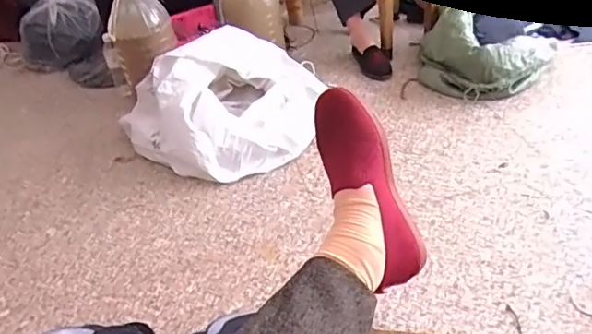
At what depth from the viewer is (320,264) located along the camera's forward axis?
0.528m

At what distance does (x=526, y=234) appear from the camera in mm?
1123

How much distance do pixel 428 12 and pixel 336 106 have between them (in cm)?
128.5

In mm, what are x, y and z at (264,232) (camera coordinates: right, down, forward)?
(-74, 150, 1206)

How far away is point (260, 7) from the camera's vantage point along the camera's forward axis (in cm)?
165.2

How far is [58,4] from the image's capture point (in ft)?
5.877

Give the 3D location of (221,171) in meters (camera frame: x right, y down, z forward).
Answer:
(-0.191, 0.011, 1.343)

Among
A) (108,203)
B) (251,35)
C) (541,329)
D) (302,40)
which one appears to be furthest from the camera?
(302,40)

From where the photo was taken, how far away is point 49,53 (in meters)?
1.766

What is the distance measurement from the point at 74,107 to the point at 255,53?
627 mm

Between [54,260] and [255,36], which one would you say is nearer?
[54,260]

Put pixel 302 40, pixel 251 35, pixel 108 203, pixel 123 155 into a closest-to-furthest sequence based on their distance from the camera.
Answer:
pixel 108 203
pixel 123 155
pixel 251 35
pixel 302 40

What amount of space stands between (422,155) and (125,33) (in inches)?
36.20

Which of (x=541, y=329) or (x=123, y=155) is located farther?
(x=123, y=155)

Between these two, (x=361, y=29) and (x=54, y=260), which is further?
(x=361, y=29)

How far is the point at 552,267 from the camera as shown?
1.051m

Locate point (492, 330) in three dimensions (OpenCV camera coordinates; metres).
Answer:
(0.362, 0.301, 0.959)

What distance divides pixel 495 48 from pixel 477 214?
0.558 metres

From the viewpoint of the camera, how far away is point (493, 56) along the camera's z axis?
1481 millimetres

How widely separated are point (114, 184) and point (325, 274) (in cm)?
98.2

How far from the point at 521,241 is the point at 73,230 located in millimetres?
1016

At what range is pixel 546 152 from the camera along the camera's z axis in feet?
4.320

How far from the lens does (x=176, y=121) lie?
4.383ft
